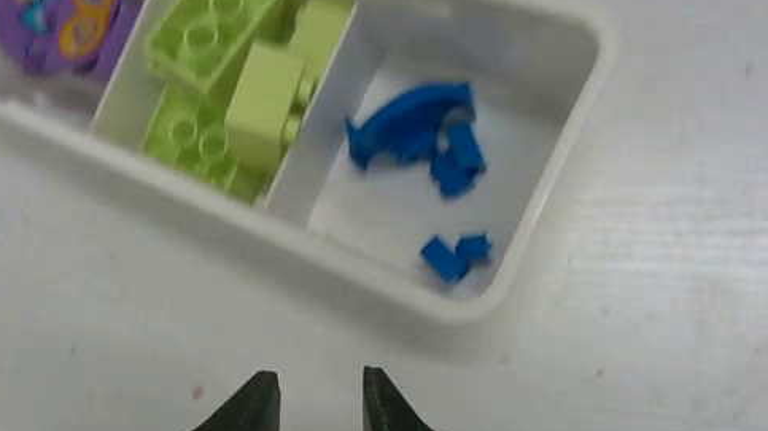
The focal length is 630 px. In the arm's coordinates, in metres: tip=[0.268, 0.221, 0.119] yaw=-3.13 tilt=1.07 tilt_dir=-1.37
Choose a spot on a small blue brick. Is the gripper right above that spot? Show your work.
Small blue brick: at (439, 256)
Going straight down, the gripper lands at: (413, 390)
Offset right in the picture ≈ 0.016 m
Offset up in the picture ≈ 0.046 m
Picture right, in the arm's axes = (cos(yaw), sin(yaw)) = (cos(-3.13), sin(-3.13)) = (-1.000, -0.012)
Picture up, in the arm's axes = (-sin(yaw), cos(yaw)) = (0.012, -1.000)
Move = offset right × picture right + offset up × picture up = 0.016 × (-1.000, -0.012) + 0.046 × (0.012, -1.000) = (-0.015, -0.046) m
Goal = tip + move = (0.268, 0.221) + (-0.015, -0.046) = (0.253, 0.175) m
Length of the move = √((-0.015)² + (-0.046)²) = 0.048 m
Lined up (within 0.02 m)? 0.048 ≥ 0.02, so no
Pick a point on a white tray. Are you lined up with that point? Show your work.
White tray: at (535, 51)
Going straight down, the gripper lands at: (413, 390)
Offset right in the picture ≈ 0.053 m
Offset up in the picture ≈ 0.104 m
Picture right, in the arm's axes = (cos(yaw), sin(yaw)) = (cos(-3.13), sin(-3.13)) = (-1.000, -0.012)
Picture up, in the arm's axes = (-sin(yaw), cos(yaw)) = (0.012, -1.000)
Move = offset right × picture right + offset up × picture up = 0.053 × (-1.000, -0.012) + 0.104 × (0.012, -1.000) = (-0.052, -0.105) m
Goal = tip + move = (0.268, 0.221) + (-0.052, -0.105) = (0.216, 0.116) m
Length of the move = √((-0.052)² + (-0.105)²) = 0.117 m
Lined up (within 0.02 m)? 0.117 ≥ 0.02, so no
